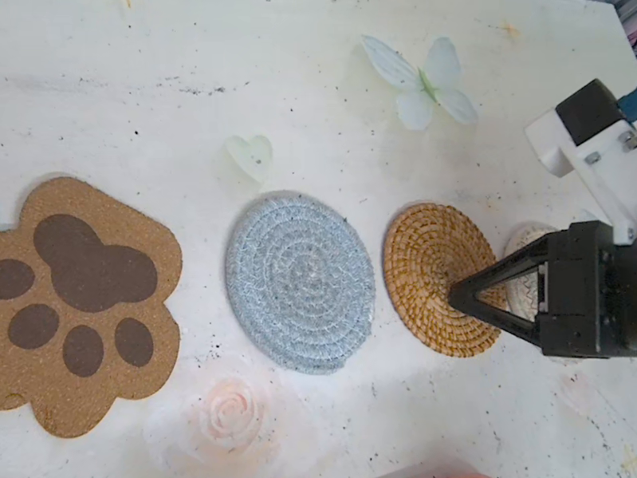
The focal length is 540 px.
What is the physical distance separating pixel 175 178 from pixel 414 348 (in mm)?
189

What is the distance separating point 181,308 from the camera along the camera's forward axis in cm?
29.4

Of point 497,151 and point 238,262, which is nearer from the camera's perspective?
point 238,262

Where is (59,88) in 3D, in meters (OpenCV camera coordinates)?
(-0.154, -0.083, 0.302)

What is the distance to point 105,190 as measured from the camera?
295mm

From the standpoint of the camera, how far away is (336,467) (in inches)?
12.27

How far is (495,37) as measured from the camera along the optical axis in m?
0.550

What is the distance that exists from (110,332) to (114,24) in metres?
0.190

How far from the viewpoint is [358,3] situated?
0.467 m

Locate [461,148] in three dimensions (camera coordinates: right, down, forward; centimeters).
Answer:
(11.1, -6.8, 46.9)

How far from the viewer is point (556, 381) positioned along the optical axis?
43.2cm

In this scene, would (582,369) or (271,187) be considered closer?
(271,187)

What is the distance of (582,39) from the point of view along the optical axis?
2.068 feet

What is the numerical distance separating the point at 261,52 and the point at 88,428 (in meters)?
0.269

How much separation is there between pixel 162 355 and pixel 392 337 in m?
0.160

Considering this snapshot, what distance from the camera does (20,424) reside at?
23.1 cm

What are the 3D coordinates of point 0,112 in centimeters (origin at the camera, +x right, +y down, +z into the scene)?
(-17.7, -6.6, 27.8)

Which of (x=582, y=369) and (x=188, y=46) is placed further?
(x=582, y=369)

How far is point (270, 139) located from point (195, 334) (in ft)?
0.464

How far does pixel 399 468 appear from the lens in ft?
1.095

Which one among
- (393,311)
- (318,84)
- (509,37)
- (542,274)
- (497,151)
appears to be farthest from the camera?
(509,37)

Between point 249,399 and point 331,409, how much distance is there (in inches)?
2.13

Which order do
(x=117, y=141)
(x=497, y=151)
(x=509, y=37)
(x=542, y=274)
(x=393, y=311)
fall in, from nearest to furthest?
1. (x=117, y=141)
2. (x=542, y=274)
3. (x=393, y=311)
4. (x=497, y=151)
5. (x=509, y=37)
